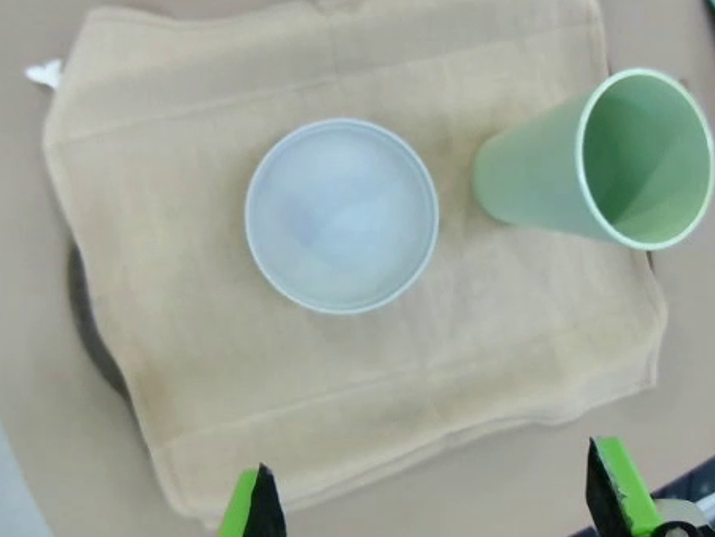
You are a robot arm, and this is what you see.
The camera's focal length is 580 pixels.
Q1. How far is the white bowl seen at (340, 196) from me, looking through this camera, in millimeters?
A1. approximately 366 millimeters

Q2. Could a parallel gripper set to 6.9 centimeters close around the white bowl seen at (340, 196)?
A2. no

